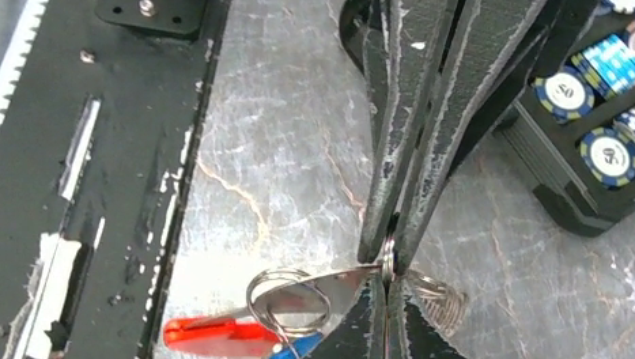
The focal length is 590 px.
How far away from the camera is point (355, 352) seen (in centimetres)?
9.3

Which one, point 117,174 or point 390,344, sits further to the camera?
point 117,174

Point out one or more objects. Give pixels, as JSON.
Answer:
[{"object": "keyring", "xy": [283, 298]}]

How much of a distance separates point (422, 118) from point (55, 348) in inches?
11.38

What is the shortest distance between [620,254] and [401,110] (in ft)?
1.04

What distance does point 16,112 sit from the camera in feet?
1.32

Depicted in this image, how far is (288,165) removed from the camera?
398 mm

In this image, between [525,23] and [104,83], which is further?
[104,83]

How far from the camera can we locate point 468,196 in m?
0.39

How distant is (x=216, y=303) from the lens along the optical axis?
0.36m

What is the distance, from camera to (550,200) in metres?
0.37

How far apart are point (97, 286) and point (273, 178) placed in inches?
4.85

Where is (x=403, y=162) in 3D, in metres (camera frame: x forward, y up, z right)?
(0.135, 0.004, 0.020)

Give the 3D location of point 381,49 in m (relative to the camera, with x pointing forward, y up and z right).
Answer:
(0.181, 0.039, 0.020)

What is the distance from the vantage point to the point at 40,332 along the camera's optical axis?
0.34m

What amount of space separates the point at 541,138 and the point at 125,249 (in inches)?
10.28

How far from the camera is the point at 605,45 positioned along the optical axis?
380mm

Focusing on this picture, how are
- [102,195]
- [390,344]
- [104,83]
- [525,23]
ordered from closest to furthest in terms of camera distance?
[390,344] → [525,23] → [102,195] → [104,83]
